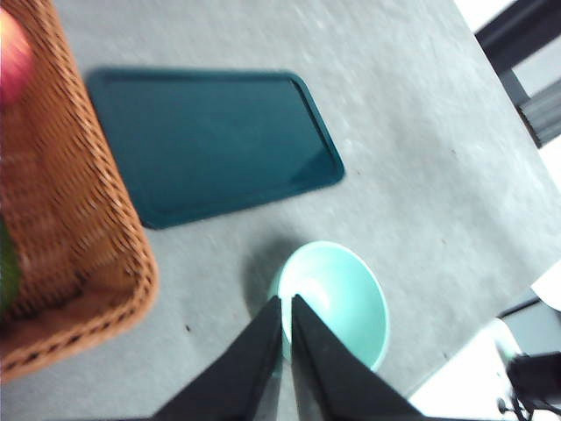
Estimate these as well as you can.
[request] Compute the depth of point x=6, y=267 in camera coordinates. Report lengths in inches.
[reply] 9.0 inches
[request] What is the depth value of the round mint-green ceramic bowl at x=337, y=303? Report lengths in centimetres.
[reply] 39.9 centimetres
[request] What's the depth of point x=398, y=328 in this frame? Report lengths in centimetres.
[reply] 45.1 centimetres
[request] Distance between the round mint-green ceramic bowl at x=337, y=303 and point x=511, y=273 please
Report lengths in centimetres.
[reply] 38.1 centimetres
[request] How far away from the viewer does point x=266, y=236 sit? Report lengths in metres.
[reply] 0.401 metres
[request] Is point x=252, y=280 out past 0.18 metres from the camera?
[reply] yes
